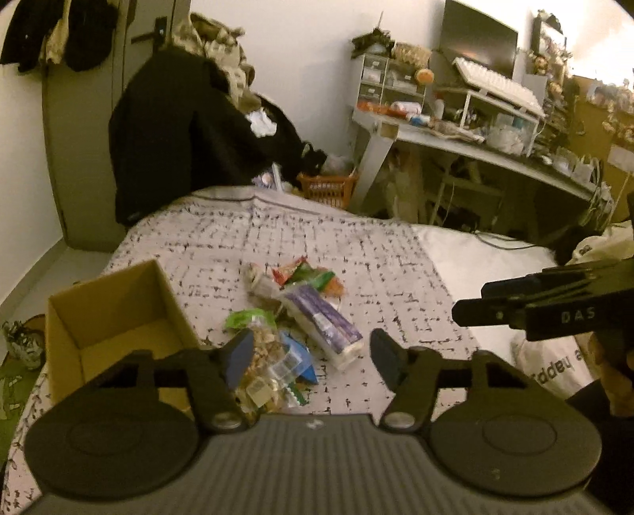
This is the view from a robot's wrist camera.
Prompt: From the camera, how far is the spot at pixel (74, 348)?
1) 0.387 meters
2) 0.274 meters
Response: 2

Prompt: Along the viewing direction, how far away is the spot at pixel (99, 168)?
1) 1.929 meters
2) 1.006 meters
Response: 2

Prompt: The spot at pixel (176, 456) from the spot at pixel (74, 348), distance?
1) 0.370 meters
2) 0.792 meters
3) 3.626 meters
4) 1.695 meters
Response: 1

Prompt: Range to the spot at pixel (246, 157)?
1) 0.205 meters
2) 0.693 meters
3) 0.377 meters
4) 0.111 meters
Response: 2

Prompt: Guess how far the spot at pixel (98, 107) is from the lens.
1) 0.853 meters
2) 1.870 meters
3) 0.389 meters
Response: 1

